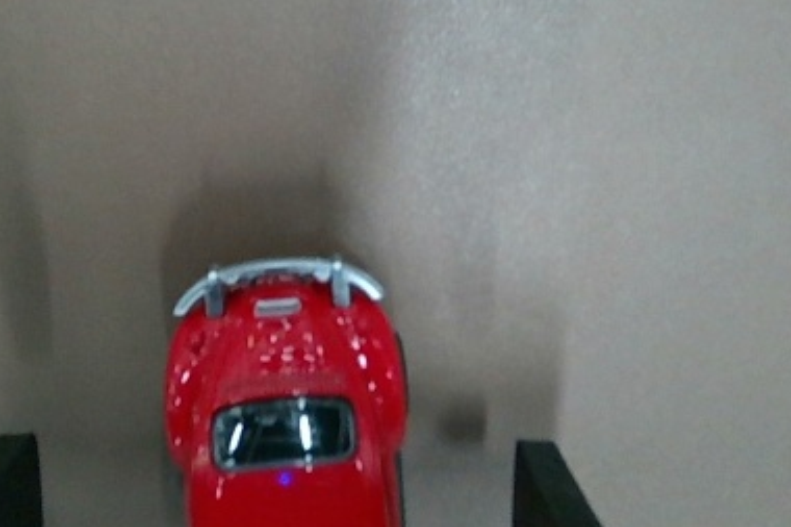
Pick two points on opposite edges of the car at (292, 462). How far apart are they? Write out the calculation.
Actual size ~ 4.0 cm
Edges: (179, 467), (400, 459)
Apparent size = sqrt((400 - 179)**2 + (467 - 459)**2) = 221 px
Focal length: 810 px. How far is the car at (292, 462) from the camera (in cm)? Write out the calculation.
Distance from the camera = focal length * actual size / apparent size = 810 * 4.0 / 221 = 14.7 cm
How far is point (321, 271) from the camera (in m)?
0.15
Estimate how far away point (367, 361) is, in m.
0.15
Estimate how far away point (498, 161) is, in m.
0.17
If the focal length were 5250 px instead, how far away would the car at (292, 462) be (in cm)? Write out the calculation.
Distance from the camera = focal length * actual size / apparent size = 5250 * 4.0 / 221 = 95.0 cm
